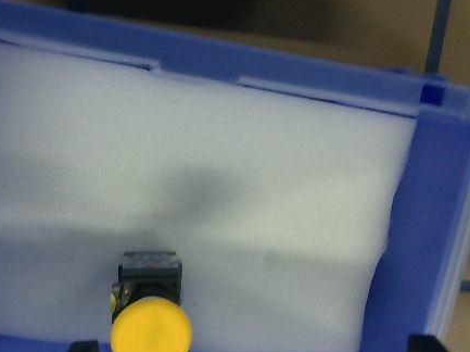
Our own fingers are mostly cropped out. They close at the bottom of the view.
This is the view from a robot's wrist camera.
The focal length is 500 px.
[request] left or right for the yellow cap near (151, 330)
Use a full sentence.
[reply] In the photo, the yellow cap near (151, 330) is found to the left of the gripper.
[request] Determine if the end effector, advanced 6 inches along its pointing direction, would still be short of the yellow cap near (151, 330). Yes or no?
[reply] no
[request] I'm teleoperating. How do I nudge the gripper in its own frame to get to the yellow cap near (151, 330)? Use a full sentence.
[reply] You'd move 1.6 inches to the left, 1.1 inches down and 3.0 inches forward.
